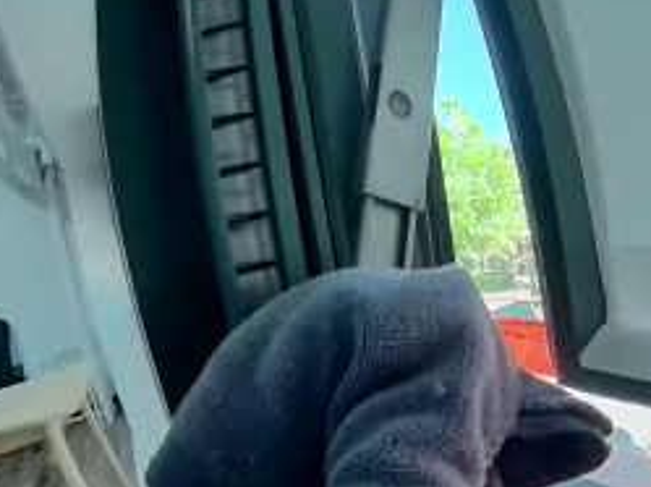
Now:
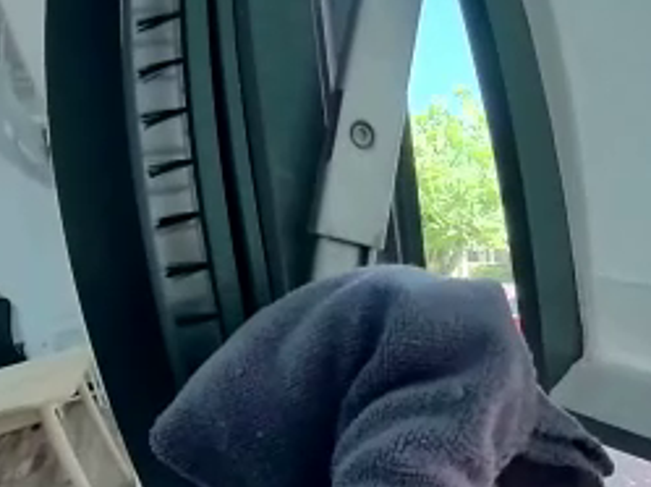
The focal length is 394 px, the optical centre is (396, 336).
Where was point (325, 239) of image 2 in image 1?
[371, 199]
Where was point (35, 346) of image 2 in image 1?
[34, 368]
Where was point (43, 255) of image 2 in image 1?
[38, 277]
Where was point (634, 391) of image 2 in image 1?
out of view
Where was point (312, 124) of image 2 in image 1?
[353, 93]
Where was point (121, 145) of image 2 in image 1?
[171, 108]
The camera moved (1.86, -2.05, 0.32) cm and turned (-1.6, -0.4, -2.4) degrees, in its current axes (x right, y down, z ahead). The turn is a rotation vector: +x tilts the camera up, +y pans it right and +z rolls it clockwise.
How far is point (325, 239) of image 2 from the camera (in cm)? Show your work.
In image 1: (371, 199)
Lens distortion: small
Corrected for the turn = (371, 199) rotated by (1.6, 0.4, 2.4) degrees = (380, 186)
Disparity in x = 380 - 325 = 55 px
Pixels from centre = 380 - 396 = -16 px
Depth = (focal length × move right - pixels from centre × move ahead) / disparity = (394 × 1.86 - (-16) × 0.32) / 55 = (732.84 - (-5.12)) / 55 = 737.96 / 55 = 13.4 cm
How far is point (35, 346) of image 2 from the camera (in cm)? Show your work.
In image 1: (34, 368)
Lens distortion: too large to triangulate
Depth ≈ 271.9 cm
